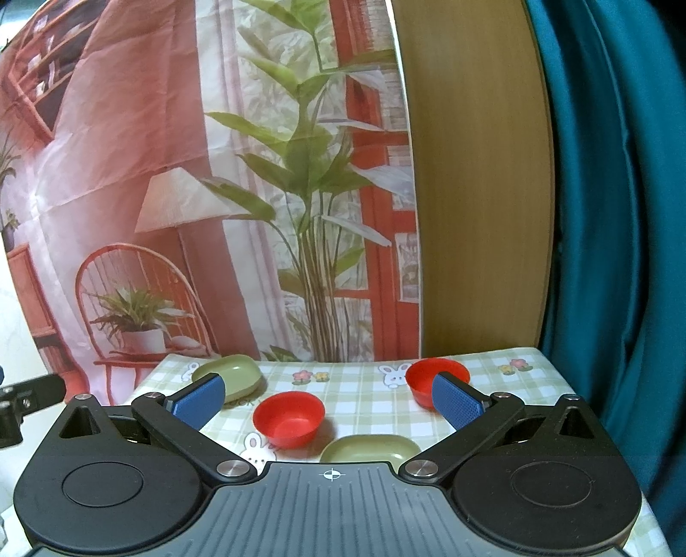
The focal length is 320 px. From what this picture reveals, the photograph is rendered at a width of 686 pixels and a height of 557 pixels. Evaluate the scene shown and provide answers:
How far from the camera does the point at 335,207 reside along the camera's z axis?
0.601 meters

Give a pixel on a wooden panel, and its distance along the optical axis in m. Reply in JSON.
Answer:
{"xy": [476, 193], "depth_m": 0.562}

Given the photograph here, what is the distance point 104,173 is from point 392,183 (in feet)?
2.098

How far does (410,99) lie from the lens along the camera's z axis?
50.8cm

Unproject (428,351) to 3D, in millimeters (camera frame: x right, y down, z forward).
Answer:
(229, 121, 709)

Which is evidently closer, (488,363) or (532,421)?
(532,421)

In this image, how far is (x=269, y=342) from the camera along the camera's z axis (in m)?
0.764

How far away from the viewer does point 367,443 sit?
1.457 feet

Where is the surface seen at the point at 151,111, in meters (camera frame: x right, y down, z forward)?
(-0.376, -0.397, 0.514)

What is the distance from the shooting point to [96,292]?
2.292 feet

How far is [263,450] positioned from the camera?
473 millimetres

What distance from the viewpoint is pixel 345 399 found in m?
0.583

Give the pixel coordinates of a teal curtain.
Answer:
[622,214]

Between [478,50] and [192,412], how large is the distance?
2.362ft

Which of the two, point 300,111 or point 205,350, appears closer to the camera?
point 300,111

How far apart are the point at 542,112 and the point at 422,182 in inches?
12.45

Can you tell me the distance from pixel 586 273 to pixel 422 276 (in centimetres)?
35.7

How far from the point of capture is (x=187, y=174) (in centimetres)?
57.3
